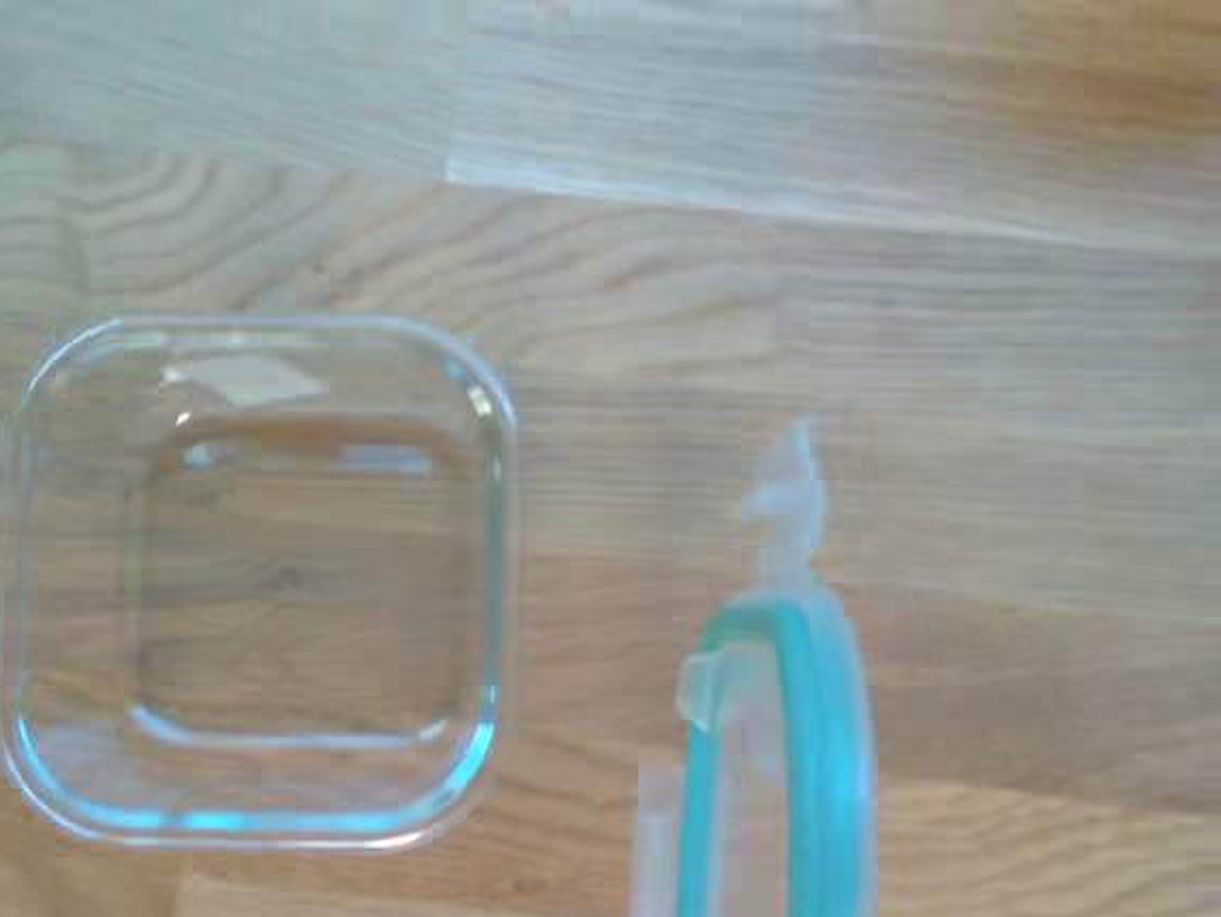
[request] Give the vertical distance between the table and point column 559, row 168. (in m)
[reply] 0.000 m.
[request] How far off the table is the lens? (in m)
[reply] 0.367 m.
